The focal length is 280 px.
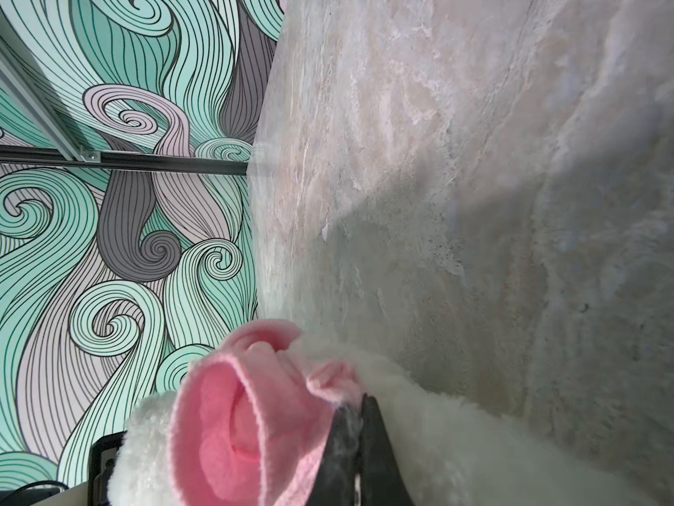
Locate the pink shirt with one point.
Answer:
[239, 416]

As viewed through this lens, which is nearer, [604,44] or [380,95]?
[604,44]

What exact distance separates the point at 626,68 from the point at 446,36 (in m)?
0.09

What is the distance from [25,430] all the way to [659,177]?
995mm

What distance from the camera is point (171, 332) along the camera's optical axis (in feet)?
2.54

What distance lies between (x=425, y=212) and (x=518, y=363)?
8.4 cm

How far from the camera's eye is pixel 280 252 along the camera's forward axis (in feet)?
1.66

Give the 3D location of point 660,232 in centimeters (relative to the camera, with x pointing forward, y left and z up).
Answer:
(7.4, -9.2, 0.5)

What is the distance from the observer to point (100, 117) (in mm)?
643

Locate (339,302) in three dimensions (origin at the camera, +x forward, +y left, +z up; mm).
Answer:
(284, -4, -45)

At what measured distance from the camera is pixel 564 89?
0.305 ft

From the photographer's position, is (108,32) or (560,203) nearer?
(560,203)

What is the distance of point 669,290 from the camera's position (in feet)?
0.24

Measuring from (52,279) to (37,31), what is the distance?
482 millimetres

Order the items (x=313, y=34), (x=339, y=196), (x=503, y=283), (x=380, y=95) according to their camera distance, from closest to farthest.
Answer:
(x=503, y=283) → (x=380, y=95) → (x=339, y=196) → (x=313, y=34)

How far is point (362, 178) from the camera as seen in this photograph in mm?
225

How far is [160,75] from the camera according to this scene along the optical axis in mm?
557

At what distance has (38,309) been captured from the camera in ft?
2.25
